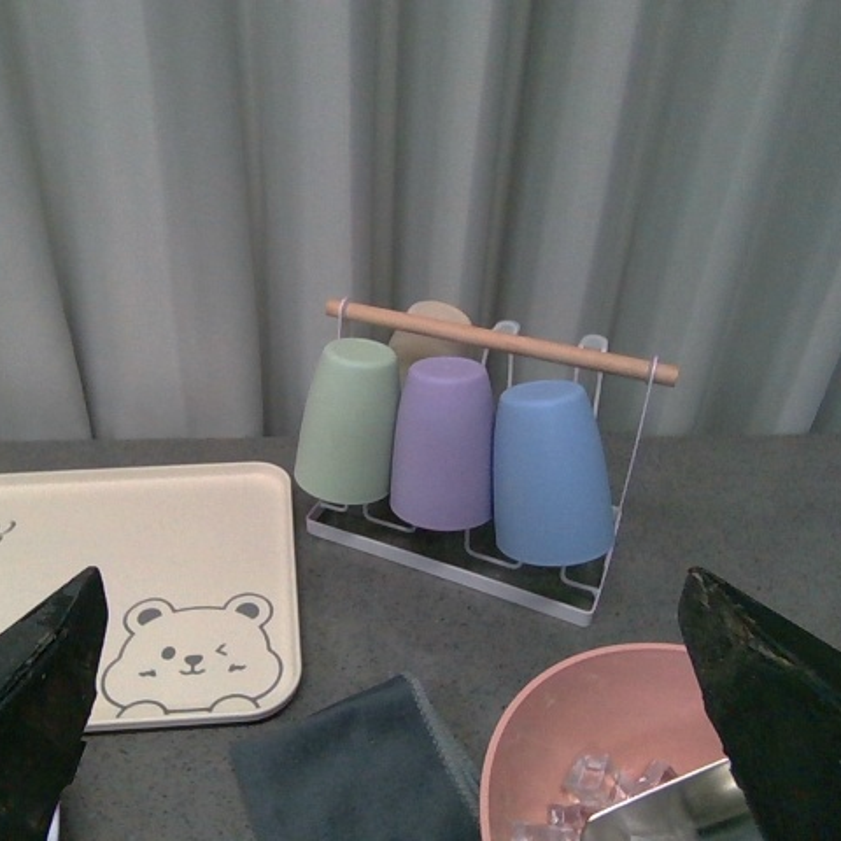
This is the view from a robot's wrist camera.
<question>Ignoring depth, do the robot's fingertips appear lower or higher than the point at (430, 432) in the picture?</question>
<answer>lower</answer>
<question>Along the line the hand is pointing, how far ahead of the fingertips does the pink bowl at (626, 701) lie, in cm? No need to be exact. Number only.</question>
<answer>16</answer>
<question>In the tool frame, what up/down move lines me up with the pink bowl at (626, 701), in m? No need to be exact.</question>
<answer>0.23 down</answer>
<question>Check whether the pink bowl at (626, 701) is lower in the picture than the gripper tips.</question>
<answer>yes</answer>
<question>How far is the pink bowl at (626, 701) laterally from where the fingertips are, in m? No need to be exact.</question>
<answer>0.15 right</answer>
